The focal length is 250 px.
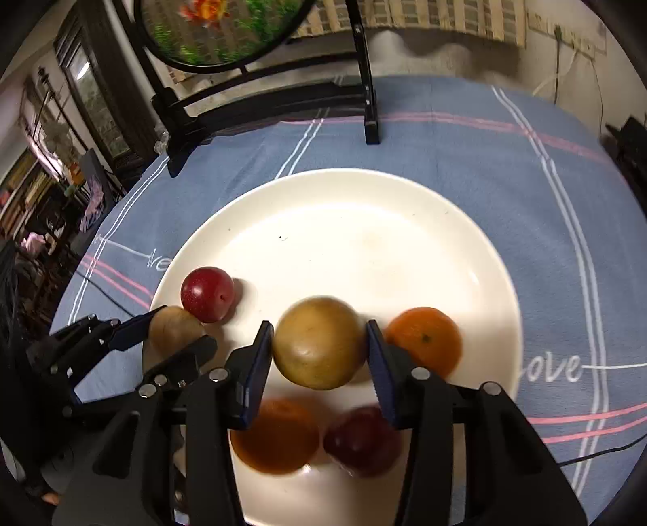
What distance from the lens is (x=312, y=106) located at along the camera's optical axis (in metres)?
0.307

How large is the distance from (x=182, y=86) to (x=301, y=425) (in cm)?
145.9

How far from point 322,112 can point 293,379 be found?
0.382 m

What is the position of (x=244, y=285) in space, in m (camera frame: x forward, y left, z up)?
(0.190, 0.060, -0.017)

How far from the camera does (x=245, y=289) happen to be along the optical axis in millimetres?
188

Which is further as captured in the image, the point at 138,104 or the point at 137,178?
the point at 137,178

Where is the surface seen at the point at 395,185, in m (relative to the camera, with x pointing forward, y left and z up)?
(0.174, -0.056, 0.059)

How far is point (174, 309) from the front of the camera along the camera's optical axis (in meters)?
0.143

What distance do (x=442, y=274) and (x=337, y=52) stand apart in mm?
296

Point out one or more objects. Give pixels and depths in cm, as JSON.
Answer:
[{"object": "golden-brown fruit", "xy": [320, 342], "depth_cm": 9.8}]

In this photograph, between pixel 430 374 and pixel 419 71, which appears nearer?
pixel 430 374

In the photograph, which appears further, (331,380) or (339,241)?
(339,241)

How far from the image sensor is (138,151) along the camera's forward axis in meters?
1.058

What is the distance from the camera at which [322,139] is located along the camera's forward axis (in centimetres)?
29.9

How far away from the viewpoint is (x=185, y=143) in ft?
1.234

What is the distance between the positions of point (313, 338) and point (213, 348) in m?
0.080

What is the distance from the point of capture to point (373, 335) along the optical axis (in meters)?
0.105

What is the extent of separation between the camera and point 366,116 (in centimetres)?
26.6
